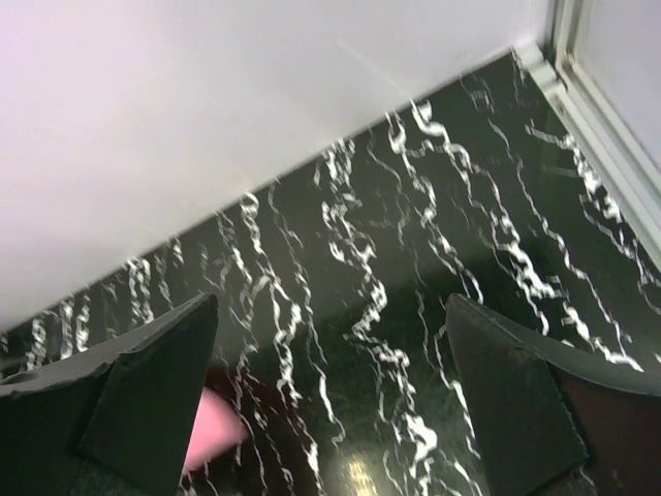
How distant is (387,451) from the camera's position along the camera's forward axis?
1.359 ft

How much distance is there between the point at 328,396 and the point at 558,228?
29.7cm

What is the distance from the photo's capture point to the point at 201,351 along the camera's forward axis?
133 millimetres

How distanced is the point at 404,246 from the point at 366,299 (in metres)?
0.073

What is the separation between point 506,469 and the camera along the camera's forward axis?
0.330ft

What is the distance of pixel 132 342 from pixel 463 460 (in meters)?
0.379

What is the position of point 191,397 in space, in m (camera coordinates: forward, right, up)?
(0.123, -0.044, -0.044)

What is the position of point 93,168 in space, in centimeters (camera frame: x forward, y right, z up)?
(42.5, -25.6, 8.9)

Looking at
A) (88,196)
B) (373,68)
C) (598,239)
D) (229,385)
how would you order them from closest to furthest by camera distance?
(598,239) → (373,68) → (88,196) → (229,385)

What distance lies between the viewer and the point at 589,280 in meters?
0.376

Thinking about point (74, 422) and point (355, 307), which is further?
point (355, 307)

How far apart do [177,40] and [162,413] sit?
320 millimetres

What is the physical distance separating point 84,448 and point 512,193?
42.9 centimetres

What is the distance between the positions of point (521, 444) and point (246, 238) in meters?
0.486

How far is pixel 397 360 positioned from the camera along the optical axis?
0.431 metres

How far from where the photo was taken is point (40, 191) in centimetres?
42.9

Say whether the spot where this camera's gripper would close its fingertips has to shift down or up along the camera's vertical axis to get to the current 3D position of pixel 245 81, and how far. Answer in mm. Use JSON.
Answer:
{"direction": "up", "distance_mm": 183}

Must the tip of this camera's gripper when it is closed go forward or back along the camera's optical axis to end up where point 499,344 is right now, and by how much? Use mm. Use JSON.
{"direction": "back", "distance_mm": 46}

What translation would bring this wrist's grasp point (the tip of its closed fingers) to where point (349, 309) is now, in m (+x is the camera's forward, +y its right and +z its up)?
(0.316, 0.019, -0.046)

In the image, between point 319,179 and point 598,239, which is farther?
point 319,179

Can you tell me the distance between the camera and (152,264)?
1.990ft

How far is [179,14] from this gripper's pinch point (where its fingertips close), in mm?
282

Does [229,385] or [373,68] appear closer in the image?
[373,68]

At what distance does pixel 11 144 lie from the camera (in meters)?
0.363

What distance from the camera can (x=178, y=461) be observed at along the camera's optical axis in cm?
11.4

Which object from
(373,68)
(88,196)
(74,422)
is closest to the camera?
(74,422)

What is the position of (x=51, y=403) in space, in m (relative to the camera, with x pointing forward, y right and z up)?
(0.064, -0.045, -0.024)
